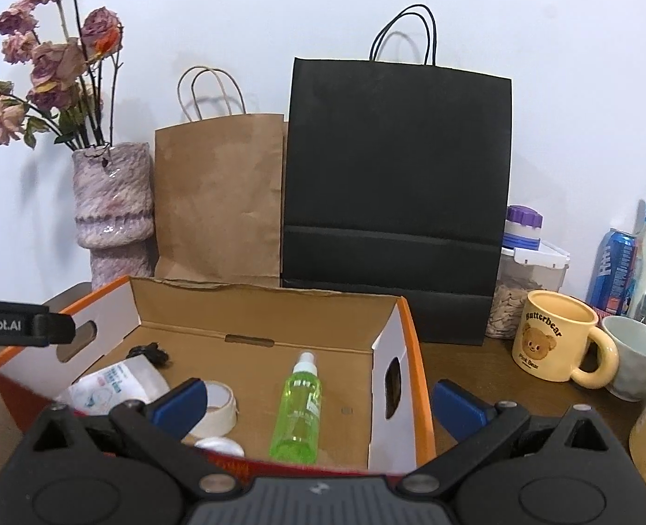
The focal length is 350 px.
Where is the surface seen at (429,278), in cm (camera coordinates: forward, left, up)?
(38.4, -12.1, -1.7)

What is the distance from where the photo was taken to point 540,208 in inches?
17.87

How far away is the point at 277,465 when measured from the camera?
5.44 inches

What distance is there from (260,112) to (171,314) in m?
0.307

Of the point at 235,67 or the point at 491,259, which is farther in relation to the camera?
the point at 235,67

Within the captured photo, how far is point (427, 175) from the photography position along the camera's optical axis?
35.8cm

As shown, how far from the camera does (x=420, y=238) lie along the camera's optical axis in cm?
37.6

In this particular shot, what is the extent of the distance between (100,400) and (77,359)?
12.3cm

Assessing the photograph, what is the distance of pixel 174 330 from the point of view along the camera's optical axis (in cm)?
39.1

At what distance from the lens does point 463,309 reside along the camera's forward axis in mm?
385

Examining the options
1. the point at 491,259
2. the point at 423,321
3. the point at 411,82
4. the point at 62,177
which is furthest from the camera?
the point at 62,177

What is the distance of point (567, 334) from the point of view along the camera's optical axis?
0.961 feet

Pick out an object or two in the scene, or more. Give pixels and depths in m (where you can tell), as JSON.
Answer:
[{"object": "open cardboard box", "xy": [269, 306], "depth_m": 0.368}, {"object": "pale cup", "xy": [637, 357]}, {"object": "white packet", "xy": [108, 383], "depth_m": 0.217}, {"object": "can", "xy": [614, 271], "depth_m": 0.408}, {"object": "green spray bottle", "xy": [298, 413], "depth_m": 0.228}, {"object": "jar", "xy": [525, 285], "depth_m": 0.379}]

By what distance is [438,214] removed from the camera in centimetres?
36.5

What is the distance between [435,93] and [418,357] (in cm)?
28.1

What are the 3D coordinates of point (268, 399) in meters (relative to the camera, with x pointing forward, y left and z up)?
(0.289, 0.049, -0.121)

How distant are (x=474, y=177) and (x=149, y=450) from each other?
0.379 meters

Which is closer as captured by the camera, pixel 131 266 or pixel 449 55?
pixel 449 55
